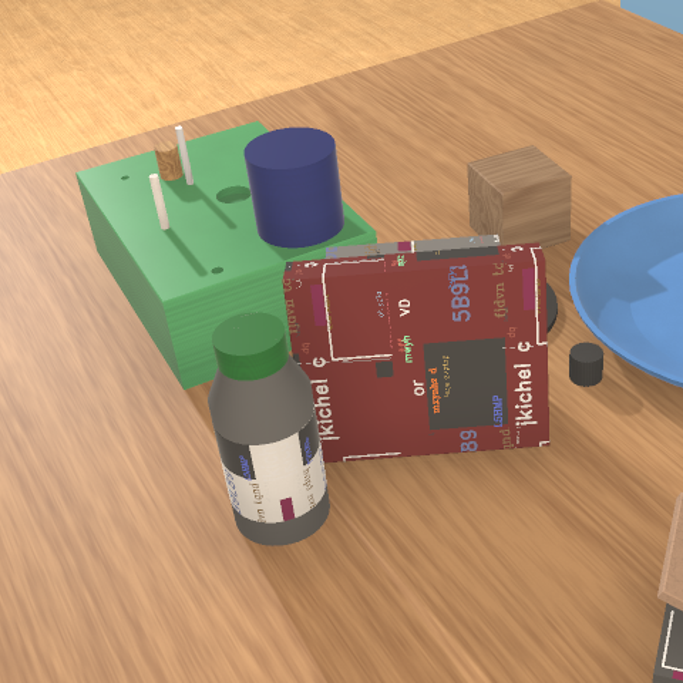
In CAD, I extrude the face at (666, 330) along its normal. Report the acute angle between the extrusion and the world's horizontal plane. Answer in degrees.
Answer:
90
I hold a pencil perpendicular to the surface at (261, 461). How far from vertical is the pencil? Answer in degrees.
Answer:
90
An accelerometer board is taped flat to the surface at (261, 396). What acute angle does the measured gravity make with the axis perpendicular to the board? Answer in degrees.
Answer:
66
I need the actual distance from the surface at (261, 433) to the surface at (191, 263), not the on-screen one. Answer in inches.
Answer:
6.3
